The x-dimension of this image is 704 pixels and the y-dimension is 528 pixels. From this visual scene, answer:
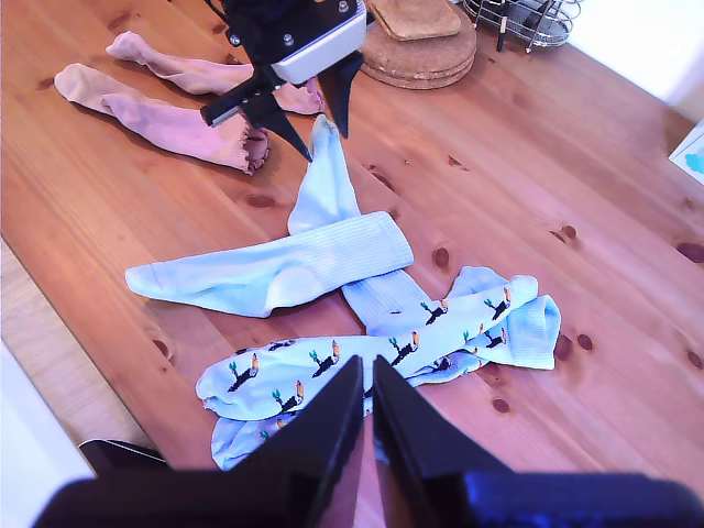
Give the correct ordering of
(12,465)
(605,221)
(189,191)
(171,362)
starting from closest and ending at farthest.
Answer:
(12,465) → (171,362) → (189,191) → (605,221)

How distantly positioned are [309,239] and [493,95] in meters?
0.35

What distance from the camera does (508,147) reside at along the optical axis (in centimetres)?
58.8

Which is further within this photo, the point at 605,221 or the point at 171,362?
the point at 605,221

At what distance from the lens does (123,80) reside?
22.22 inches

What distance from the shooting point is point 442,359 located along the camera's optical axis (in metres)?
0.41

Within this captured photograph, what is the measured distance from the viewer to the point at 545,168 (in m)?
0.58

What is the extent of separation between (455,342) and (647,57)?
531 millimetres

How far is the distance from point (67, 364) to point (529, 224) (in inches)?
44.78

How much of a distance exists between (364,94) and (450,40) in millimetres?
135

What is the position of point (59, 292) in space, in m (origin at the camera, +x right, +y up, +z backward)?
(-0.249, -0.021, -0.415)

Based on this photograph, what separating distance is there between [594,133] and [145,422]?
0.59 metres

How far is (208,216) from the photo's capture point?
1.566 feet

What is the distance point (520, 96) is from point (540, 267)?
0.887 feet

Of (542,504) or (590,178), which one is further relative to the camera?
(590,178)

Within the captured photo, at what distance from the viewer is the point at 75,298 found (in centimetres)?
41.4

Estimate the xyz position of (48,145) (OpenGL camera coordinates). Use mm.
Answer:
(-310, 121, -499)

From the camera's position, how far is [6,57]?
0.56 meters

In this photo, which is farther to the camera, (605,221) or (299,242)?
(605,221)

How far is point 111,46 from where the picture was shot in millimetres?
565

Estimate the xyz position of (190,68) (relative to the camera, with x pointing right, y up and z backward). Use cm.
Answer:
(-19.3, 22.7, -57.3)

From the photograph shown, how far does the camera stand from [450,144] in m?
0.58

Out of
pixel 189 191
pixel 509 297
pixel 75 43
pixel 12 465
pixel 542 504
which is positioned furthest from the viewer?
pixel 75 43
